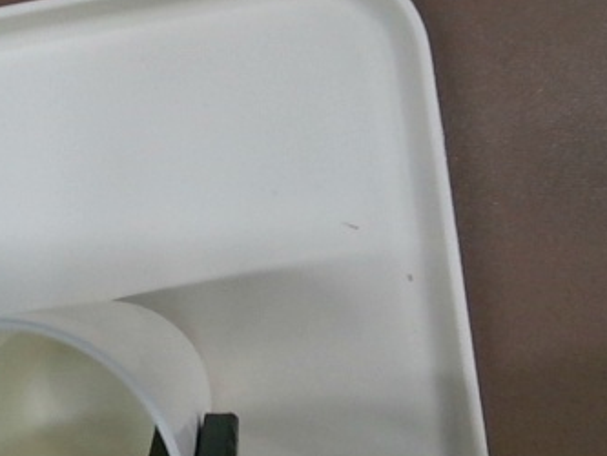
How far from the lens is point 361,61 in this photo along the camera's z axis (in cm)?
20.2

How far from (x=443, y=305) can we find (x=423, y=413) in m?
0.031

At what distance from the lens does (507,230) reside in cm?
20.4

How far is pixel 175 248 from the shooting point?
8.13 inches

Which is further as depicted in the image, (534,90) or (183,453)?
(534,90)

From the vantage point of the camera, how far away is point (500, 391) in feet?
0.673

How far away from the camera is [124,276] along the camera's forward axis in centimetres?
20.8

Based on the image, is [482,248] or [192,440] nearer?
[192,440]

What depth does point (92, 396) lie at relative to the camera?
21.0cm

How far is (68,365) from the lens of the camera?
0.687ft

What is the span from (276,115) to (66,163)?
65 mm

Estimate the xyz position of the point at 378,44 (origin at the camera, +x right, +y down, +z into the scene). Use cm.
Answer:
(2.1, -5.2, 20.1)

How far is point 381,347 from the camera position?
0.204 meters

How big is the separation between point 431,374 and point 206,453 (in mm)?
83

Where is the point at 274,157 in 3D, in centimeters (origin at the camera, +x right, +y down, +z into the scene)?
(-0.9, -2.0, 20.4)

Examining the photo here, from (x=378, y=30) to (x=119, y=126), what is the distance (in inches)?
3.18

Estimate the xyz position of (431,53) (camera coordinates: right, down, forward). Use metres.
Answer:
(0.036, -0.050, 0.203)

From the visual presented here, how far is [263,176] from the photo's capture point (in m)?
0.204

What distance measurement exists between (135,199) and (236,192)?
0.099 ft

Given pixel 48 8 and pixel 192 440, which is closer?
pixel 192 440

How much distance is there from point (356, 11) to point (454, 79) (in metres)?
0.034
